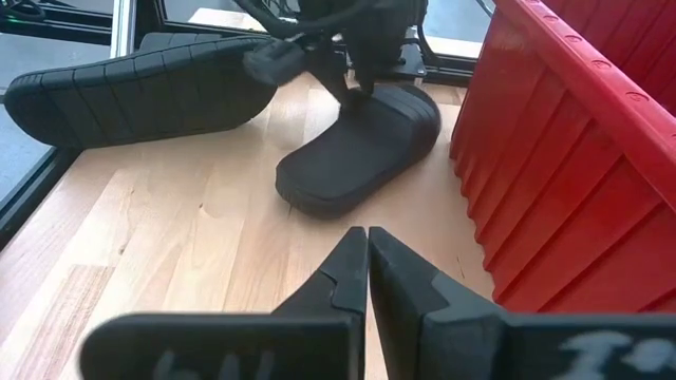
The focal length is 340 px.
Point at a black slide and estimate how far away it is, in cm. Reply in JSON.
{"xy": [176, 90], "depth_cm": 35.0}
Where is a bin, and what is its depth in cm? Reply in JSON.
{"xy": [564, 143], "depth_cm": 21.4}
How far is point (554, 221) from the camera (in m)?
0.224
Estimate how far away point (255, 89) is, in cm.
38.9
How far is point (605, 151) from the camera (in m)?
0.179
